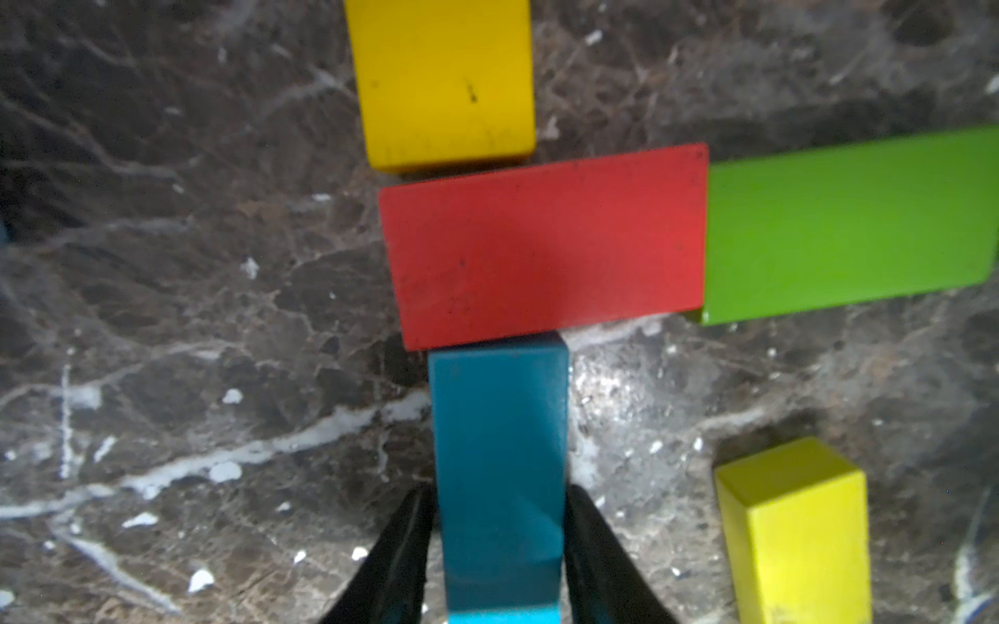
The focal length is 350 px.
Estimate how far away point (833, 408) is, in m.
0.092
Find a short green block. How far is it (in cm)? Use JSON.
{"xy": [861, 222], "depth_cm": 6.6}
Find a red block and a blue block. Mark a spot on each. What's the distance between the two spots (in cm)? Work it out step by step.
Red block: at (525, 250), depth ~ 6.4 cm
Blue block: at (497, 384), depth ~ 7.1 cm
Offset in the image plane ~ 2.5 cm
Depth offset = 7.1 - 6.4 = 0.7 cm
Straight-line distance = sqrt(offset in the image plane**2 + depth offset**2) = sqrt(2.5**2 + 0.7**2) = 2.6 cm
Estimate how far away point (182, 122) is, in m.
0.070
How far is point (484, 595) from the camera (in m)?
0.085
